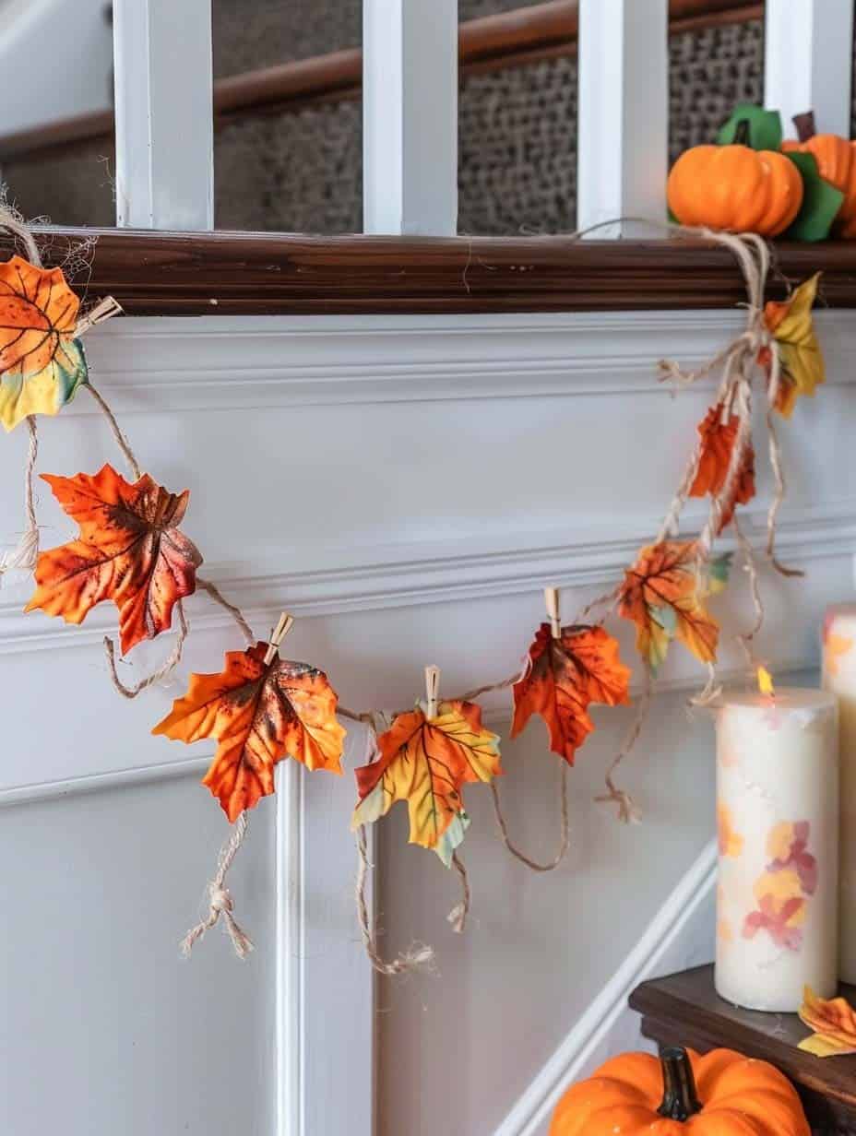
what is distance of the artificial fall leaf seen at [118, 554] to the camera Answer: ~1.3 meters
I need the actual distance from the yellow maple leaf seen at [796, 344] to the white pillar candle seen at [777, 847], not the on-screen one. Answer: ~0.3 meters
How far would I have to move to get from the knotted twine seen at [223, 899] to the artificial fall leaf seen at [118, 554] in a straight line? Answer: ~0.2 meters
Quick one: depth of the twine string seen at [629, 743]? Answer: ~1.5 meters
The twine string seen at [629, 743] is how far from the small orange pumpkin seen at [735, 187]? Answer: ~0.4 meters
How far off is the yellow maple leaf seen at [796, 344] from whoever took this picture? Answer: ~1.5 meters
